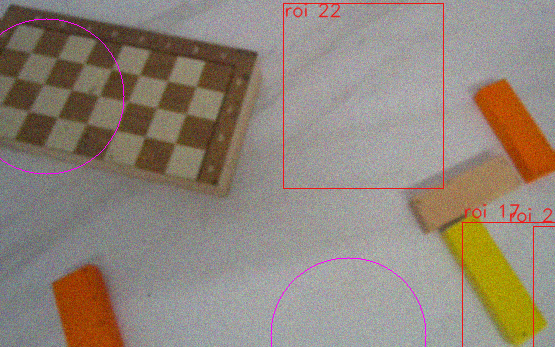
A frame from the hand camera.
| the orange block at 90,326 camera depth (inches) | 10 |
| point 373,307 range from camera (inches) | 9 |
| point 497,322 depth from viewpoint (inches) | 9 |
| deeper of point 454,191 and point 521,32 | point 521,32 |
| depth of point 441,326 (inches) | 9 |
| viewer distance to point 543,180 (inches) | 10 |
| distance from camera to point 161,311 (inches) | 10 |
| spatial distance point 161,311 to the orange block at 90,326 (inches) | 2 |
